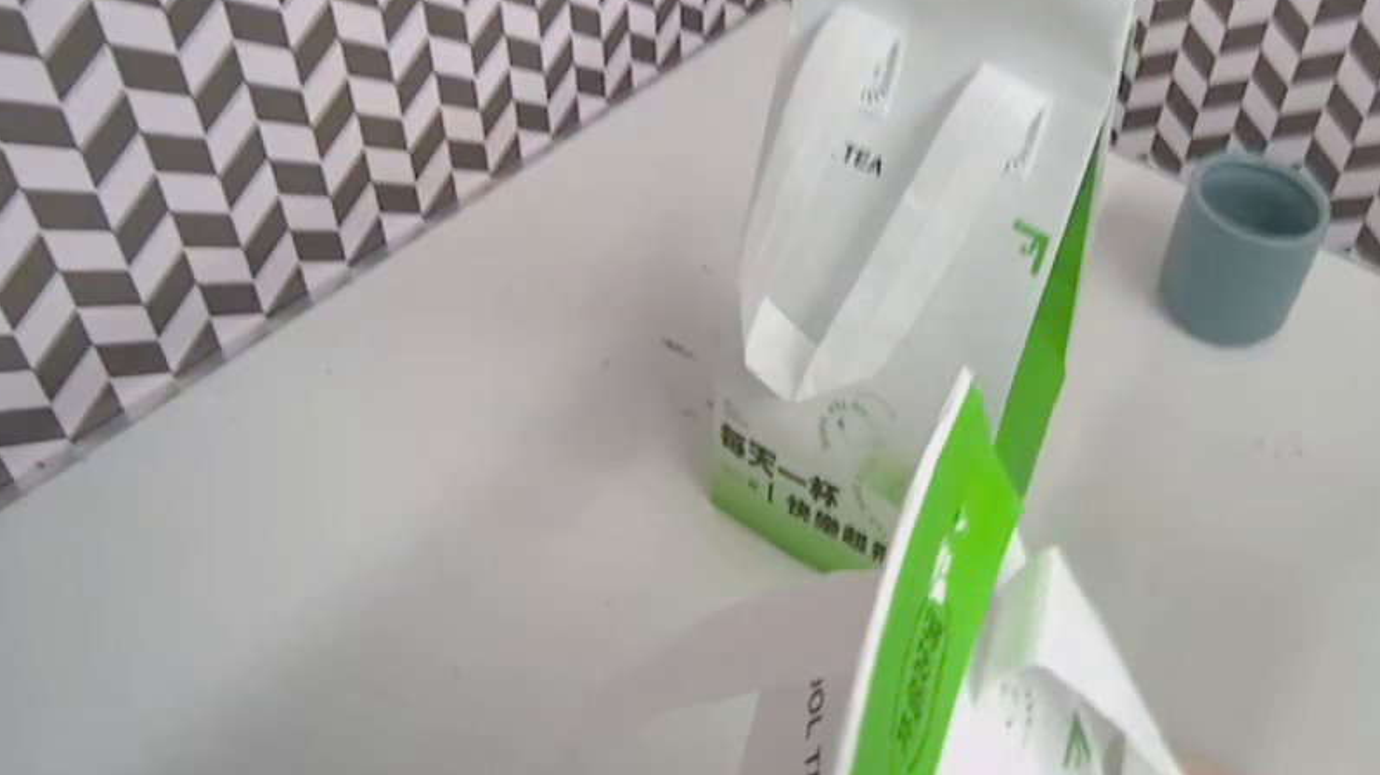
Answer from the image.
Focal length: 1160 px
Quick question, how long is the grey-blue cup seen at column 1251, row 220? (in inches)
End to end, the grey-blue cup seen at column 1251, row 220 spans about 4.0 in.

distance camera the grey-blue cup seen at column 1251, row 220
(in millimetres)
From the viewpoint of this photo, the grey-blue cup seen at column 1251, row 220 is 639 mm away.

